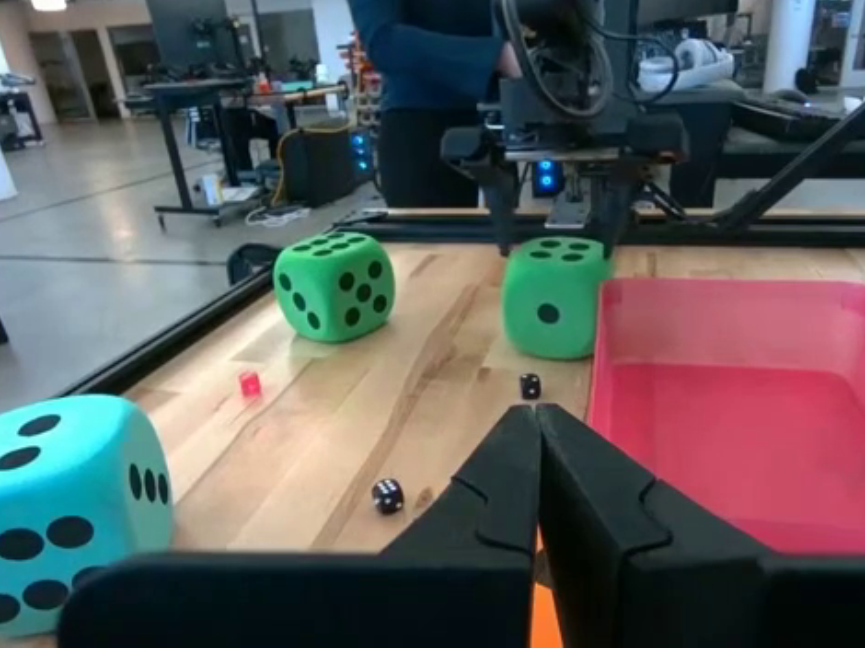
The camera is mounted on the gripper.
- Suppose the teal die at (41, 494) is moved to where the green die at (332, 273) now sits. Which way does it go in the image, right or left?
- right
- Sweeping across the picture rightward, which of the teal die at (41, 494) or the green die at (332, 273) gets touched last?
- the green die
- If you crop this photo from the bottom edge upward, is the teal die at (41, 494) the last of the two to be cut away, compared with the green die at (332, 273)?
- no
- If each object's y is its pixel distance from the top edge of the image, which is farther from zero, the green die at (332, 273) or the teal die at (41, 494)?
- the teal die
